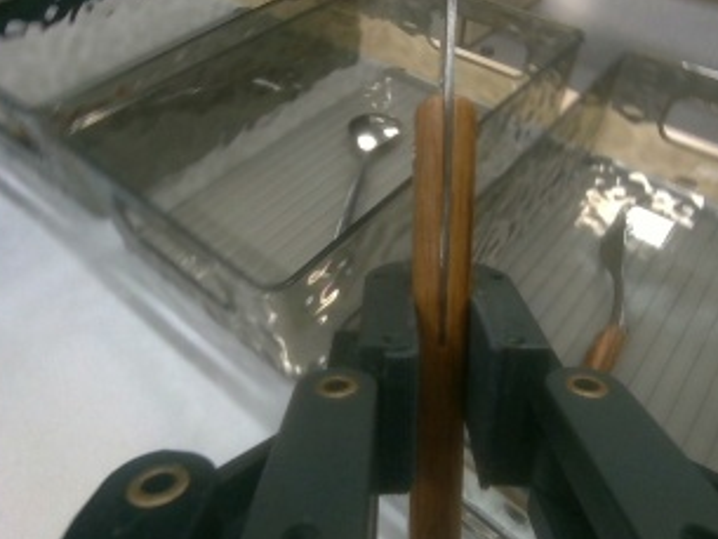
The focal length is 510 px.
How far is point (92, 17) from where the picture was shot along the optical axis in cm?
40.2

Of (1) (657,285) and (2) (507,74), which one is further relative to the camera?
(2) (507,74)

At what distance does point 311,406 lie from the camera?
65mm

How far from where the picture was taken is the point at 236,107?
0.326 metres

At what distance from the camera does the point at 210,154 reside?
0.329 meters

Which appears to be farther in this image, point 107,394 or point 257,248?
point 257,248

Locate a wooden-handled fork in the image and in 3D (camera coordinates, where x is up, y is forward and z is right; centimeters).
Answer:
[608, 347], at (-3.8, 24.3, 12.2)

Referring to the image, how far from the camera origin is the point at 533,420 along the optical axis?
72 mm

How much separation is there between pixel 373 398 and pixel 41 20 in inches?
16.93

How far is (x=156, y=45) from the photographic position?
0.452 metres

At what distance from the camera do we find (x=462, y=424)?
0.086 m

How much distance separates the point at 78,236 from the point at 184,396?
135 millimetres

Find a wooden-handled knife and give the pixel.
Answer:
[443,278]

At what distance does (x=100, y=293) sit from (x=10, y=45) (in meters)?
0.214

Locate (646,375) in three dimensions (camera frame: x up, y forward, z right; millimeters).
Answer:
(-51, 239, 139)

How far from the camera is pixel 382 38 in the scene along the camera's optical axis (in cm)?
39.9

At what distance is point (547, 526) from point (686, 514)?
2.5 cm

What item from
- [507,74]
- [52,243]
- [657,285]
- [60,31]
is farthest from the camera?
[60,31]

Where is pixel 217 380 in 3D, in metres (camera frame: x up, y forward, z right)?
(-0.053, 0.250, -0.067)
